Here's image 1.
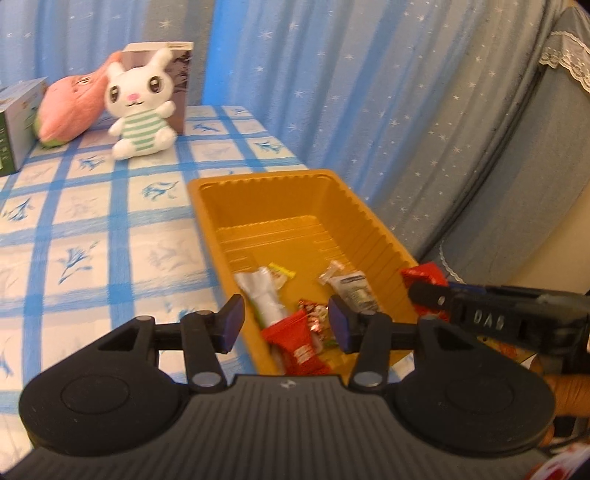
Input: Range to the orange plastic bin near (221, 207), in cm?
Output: 33.8
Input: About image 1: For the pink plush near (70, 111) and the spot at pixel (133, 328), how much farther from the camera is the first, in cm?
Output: 27.1
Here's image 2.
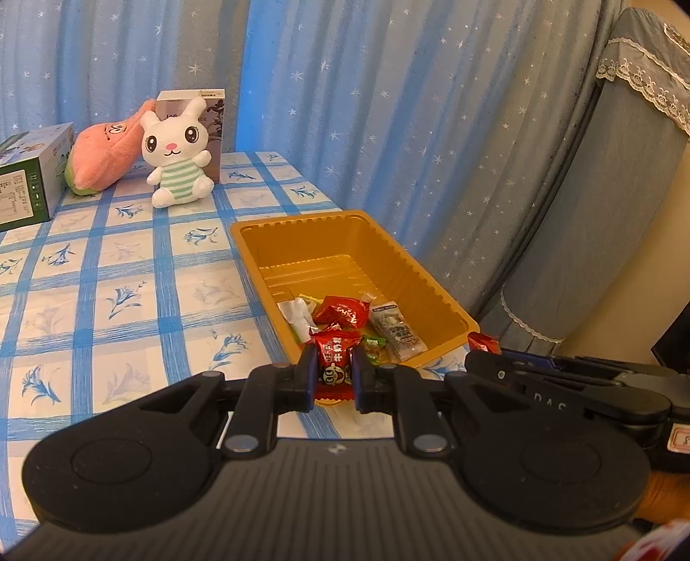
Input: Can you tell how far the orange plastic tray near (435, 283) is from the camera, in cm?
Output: 39.4
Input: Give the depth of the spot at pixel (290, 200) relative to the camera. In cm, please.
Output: 61.3
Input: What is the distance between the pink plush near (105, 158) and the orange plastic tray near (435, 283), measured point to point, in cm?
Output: 60.6
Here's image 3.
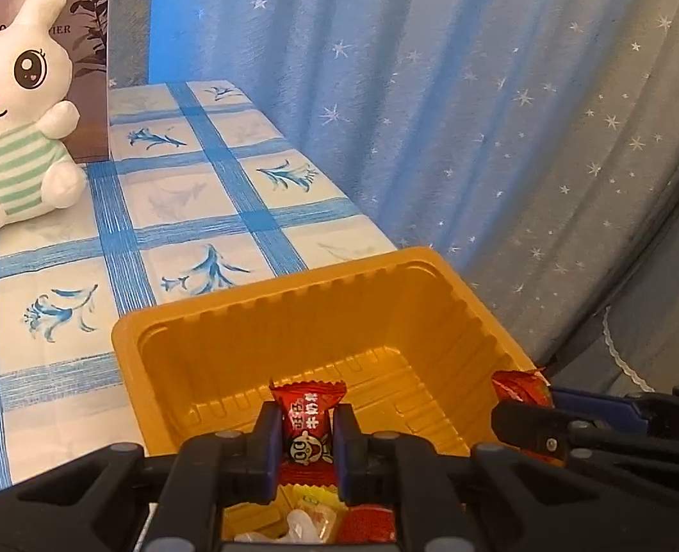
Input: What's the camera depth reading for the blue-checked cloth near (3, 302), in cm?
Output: 27.6
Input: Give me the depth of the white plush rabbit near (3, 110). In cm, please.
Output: 27.0
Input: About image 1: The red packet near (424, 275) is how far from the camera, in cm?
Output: 20.2
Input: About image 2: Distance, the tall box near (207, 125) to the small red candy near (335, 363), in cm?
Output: 56.0
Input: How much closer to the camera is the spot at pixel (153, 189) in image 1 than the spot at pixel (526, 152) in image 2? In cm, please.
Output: 59.4
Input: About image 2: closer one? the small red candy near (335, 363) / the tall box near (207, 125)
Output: small red candy
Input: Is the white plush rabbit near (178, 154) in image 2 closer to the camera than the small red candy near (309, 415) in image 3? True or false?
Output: False.
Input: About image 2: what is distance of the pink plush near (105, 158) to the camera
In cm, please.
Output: 46.3
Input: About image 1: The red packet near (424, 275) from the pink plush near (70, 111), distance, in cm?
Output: 59.5
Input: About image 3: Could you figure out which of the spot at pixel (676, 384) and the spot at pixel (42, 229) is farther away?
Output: spot at pixel (676, 384)
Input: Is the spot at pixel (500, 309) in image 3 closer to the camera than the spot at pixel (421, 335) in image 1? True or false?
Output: False.
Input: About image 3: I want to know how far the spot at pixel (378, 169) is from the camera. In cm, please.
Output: 75.8
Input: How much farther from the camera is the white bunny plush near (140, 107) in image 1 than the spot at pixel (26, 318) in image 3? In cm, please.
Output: 9.5
